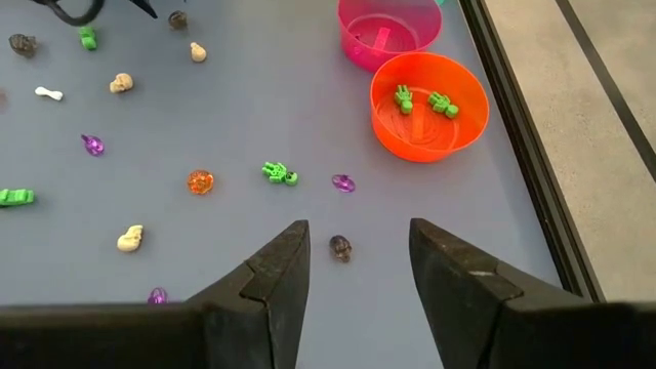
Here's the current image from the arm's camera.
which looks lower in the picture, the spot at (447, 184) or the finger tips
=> The finger tips.
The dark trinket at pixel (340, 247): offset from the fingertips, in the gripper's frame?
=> 0.1cm to the right, 10.2cm down, 16.0cm forward.
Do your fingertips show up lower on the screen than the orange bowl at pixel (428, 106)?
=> Yep.
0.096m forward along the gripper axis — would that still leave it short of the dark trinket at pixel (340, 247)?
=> yep
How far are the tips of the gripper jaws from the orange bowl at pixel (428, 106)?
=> Approximately 30.1cm.
